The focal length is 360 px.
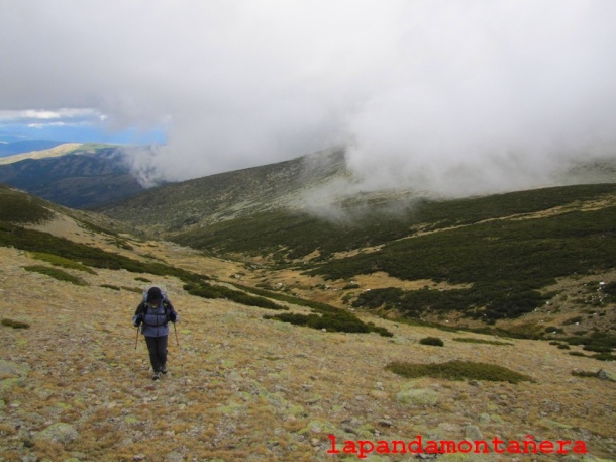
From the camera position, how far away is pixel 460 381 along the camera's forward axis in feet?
44.0

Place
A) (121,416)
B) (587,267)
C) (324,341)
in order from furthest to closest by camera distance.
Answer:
(587,267)
(324,341)
(121,416)

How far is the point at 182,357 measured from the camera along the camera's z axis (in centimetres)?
1253

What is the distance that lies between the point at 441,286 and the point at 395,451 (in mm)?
52388

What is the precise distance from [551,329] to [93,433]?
4047 centimetres

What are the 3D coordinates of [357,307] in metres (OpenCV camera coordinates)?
(7.25, 11.15, 52.86)

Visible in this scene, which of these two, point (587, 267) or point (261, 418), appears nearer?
point (261, 418)

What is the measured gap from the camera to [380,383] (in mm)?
12651

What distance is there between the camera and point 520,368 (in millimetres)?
17074

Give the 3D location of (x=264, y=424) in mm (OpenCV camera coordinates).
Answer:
(-1047, 4612, 8743)

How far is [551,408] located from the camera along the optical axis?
37.1 feet

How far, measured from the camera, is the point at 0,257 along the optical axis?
957 inches

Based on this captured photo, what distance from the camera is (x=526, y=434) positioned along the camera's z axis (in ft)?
31.1

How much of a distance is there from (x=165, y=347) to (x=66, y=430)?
3522mm

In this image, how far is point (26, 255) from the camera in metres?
26.8

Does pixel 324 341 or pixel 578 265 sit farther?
pixel 578 265

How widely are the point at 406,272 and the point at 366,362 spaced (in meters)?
53.4

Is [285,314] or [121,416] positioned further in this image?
[285,314]

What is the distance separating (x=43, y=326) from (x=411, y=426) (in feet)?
42.6

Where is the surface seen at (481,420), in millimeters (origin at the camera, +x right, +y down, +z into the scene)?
(4822, 5261, 10168)

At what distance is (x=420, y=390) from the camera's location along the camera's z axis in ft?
38.9

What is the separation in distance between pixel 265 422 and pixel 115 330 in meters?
8.73

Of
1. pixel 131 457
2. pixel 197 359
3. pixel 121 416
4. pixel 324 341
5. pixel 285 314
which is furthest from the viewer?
pixel 285 314
